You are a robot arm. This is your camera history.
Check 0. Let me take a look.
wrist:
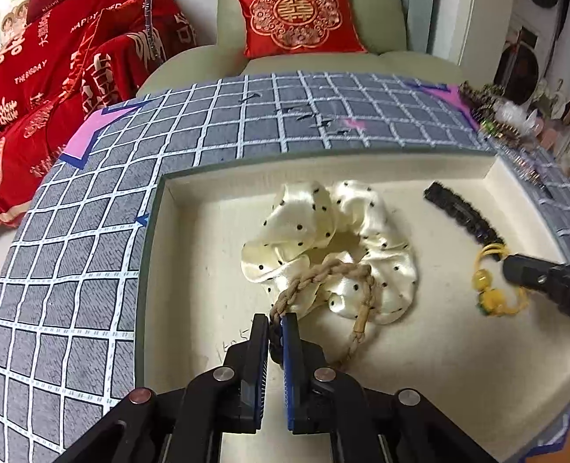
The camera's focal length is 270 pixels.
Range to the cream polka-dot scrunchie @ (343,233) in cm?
Around 15 cm.
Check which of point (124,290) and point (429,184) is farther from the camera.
Point (429,184).
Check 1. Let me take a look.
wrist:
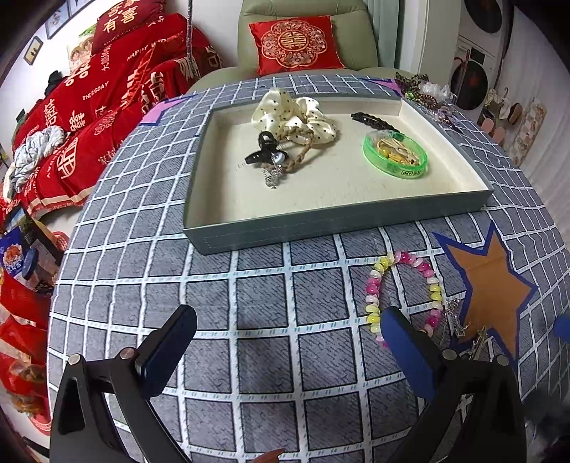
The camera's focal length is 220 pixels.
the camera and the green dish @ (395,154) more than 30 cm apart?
Nope.
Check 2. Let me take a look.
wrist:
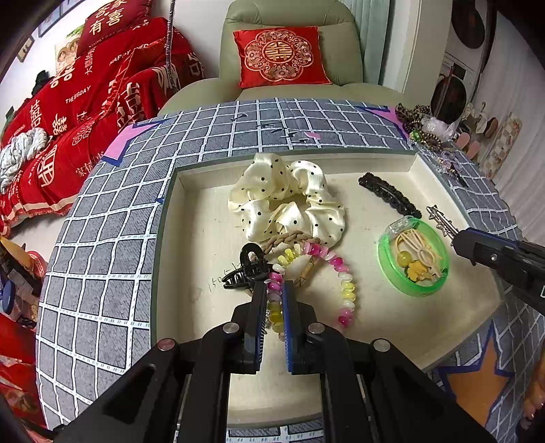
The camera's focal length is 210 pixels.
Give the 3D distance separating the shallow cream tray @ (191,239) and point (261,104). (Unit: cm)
Around 32 cm.
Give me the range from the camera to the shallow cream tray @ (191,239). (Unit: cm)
Around 17 cm.
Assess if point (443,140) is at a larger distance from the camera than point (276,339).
Yep.
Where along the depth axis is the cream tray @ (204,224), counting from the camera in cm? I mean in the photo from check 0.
Around 18 cm.
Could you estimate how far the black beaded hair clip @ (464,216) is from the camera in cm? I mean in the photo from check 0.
Around 17 cm.
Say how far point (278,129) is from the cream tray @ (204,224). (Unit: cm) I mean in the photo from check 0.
Around 13 cm.
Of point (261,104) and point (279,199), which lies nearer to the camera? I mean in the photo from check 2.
Point (279,199).
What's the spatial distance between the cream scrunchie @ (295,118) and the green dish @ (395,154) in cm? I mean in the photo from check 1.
Around 12 cm.
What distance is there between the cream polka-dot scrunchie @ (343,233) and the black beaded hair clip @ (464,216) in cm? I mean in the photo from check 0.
Around 11 cm.
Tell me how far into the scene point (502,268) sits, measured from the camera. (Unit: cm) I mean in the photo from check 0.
Around 15 cm.
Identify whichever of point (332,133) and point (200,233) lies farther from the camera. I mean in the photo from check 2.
Point (332,133).
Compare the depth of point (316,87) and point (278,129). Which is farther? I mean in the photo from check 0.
Point (316,87).
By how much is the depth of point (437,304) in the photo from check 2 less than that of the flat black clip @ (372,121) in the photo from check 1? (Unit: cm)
11 cm.
